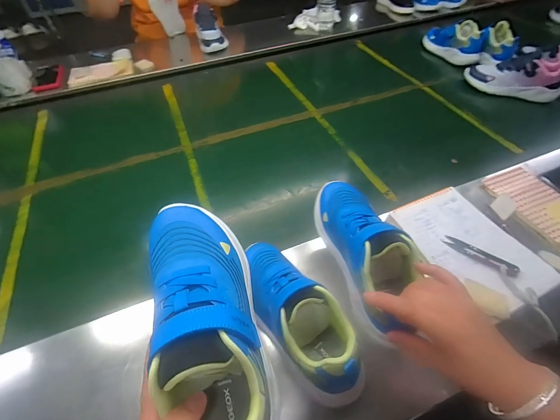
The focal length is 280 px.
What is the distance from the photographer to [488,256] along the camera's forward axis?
0.435 m

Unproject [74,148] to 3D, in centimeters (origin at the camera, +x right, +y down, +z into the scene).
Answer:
(-70.9, -21.2, 97.5)

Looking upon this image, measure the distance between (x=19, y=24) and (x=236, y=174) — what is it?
1400 millimetres

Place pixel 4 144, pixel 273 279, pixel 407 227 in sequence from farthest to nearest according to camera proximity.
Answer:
pixel 4 144
pixel 407 227
pixel 273 279

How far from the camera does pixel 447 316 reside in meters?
0.253

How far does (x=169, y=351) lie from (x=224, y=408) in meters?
0.083

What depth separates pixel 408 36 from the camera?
45.94 inches

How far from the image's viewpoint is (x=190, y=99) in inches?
40.07

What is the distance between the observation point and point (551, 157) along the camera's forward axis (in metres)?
0.701

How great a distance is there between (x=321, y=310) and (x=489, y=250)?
307 mm

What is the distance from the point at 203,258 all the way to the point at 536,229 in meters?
0.536

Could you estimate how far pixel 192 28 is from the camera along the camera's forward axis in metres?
1.037

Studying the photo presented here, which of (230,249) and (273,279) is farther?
(273,279)

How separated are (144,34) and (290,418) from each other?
132.6 cm

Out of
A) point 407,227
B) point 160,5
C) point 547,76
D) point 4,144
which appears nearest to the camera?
point 407,227

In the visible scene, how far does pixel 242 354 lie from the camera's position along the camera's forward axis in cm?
20.1

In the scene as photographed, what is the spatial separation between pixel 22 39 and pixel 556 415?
205.1 cm

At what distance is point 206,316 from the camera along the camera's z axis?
208mm

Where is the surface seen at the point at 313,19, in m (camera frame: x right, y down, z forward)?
(0.127, -0.714, 1.059)

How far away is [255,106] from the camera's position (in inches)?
41.96

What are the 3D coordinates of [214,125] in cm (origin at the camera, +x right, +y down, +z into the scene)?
(-25.0, -32.4, 108.6)

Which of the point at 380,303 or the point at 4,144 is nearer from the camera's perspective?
the point at 380,303

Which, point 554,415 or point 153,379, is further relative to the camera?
point 554,415
